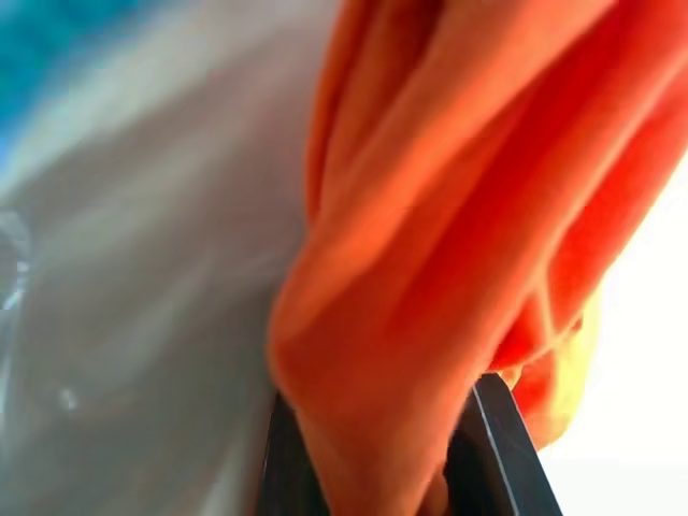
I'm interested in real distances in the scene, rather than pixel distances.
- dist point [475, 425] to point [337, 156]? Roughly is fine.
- 2 inches
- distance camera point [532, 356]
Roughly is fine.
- 3 inches
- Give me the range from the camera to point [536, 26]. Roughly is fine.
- 2 inches
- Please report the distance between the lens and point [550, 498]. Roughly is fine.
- 2 inches
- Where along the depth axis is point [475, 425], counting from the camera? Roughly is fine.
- 2 inches
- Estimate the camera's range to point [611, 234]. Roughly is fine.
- 3 inches
